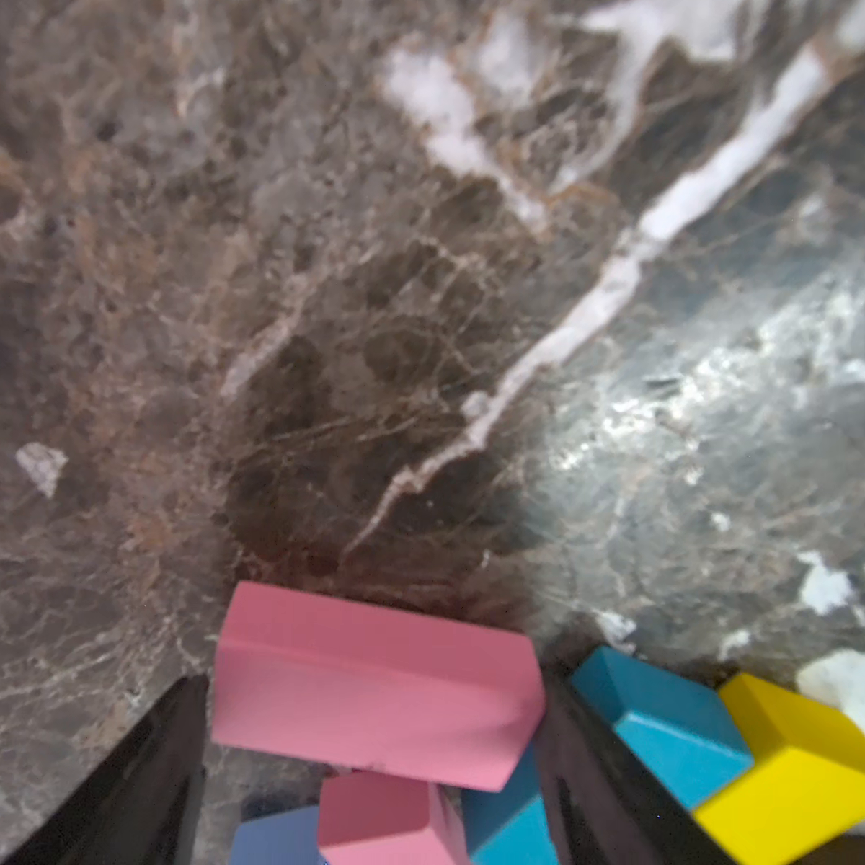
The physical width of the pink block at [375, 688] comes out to 3.2 centimeters.
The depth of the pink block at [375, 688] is 8.5 centimeters.
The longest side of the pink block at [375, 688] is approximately 5.9 centimeters.
